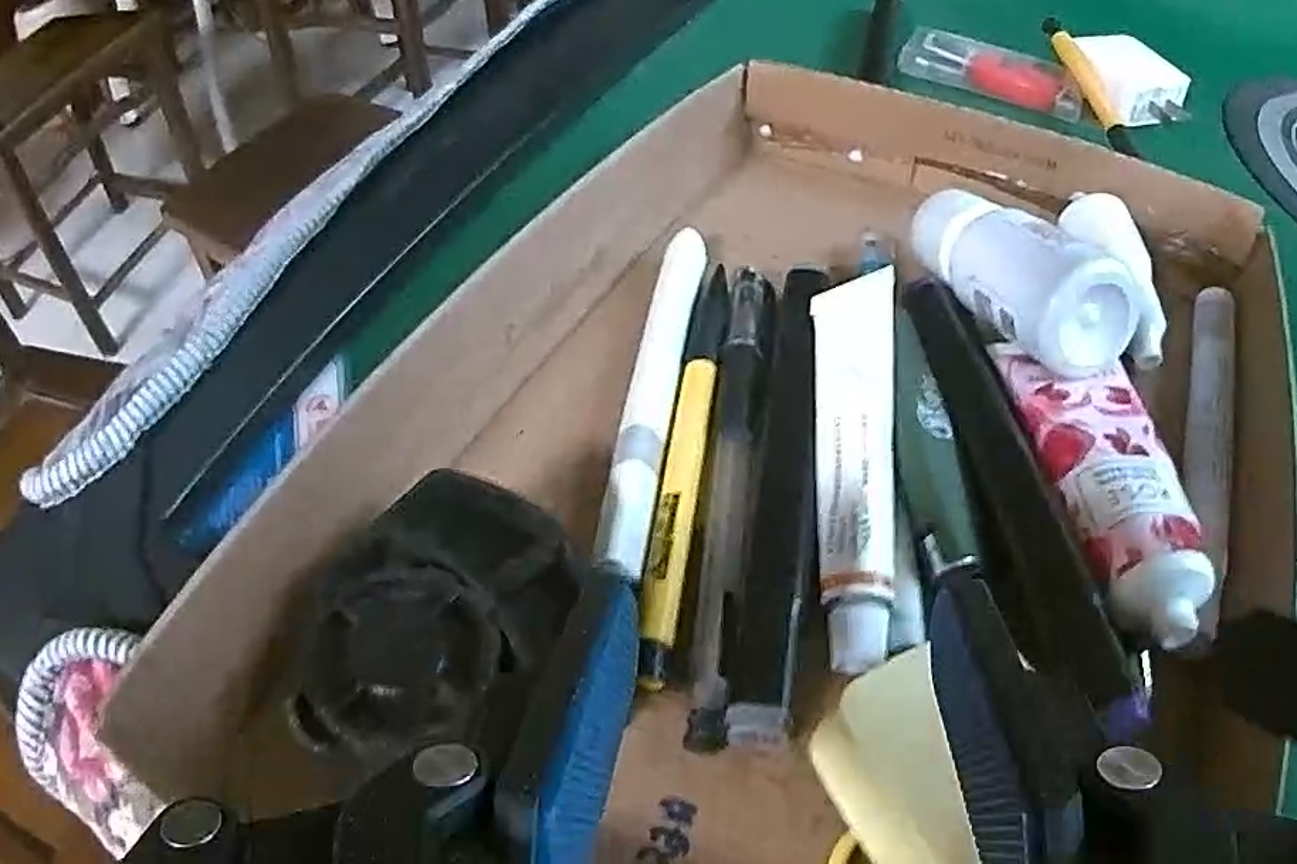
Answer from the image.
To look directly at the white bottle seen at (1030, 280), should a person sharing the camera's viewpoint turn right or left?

Right.

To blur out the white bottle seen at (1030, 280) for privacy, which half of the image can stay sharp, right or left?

Left.

